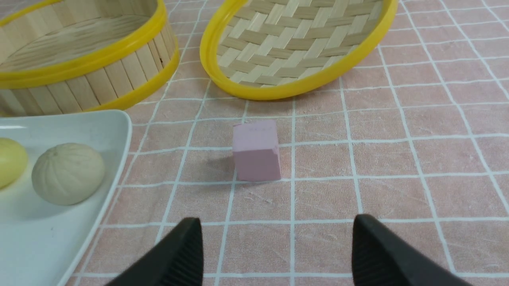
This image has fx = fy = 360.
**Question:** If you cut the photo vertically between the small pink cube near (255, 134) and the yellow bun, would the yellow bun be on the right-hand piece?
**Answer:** no

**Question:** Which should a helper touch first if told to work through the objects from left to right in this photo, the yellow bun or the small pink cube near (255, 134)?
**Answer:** the yellow bun

